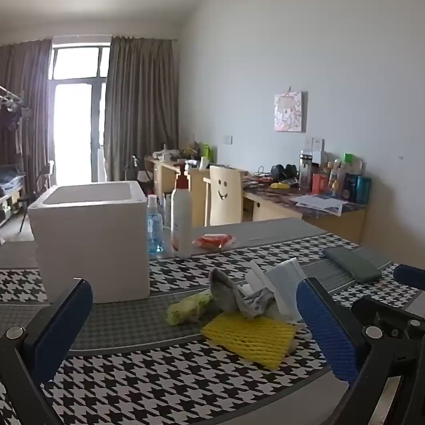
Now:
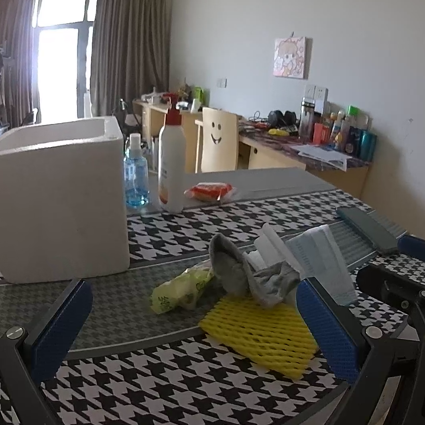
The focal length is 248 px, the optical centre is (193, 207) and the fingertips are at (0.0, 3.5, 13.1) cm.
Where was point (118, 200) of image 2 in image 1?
[142, 246]
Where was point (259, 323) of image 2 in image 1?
[245, 329]
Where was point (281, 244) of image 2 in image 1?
[262, 275]
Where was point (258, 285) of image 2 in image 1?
[245, 304]
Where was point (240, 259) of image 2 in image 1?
[231, 285]
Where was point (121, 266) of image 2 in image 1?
[143, 294]
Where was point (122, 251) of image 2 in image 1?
[144, 284]
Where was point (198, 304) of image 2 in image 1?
[201, 318]
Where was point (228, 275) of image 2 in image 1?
[222, 297]
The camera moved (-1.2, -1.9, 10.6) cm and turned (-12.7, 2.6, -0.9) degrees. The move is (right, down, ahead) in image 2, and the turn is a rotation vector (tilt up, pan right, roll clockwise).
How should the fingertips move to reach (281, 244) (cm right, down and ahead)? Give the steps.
Match in image 1: (262, 275)
Lens distortion: small
With the camera's turn undone = (262, 275) rotated by (12.7, -2.6, 0.9) degrees = (247, 219)
Parallax in x = 247 - 281 = -34 px
Pixels from centre = 247 - 193 = 54 px
Depth = (focal length × move right - pixels from centre × move ahead) / parallax = (248 × (-1.2) - 54 × 10.6) / (-34) = (-297.6 - 572.4) / (-34) = -870 / (-34) = 25.6 cm
Right of the camera ≈ 9.5 cm
Down from the camera ≈ 4.0 cm
From the fingertips = (right, down, depth) - fingertips = (9.5, 4.0, 25.6) - (0.0, 3.5, 13.1) = (9.5, 0.5, 12.5) cm
If I closed now, would that point be between the fingertips? no
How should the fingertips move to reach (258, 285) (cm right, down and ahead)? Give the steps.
Match in image 1: (245, 304)
Lens distortion: too large to triangulate
Depth by eye ≈ 23.3 cm
Right of the camera ≈ 6.5 cm
Down from the camera ≈ 7.8 cm
From the fingertips = (right, down, depth) - fingertips = (6.5, 7.8, 23.3) - (0.0, 3.5, 13.1) = (6.5, 4.3, 10.2) cm
If I closed now, would that point be between the fingertips? no
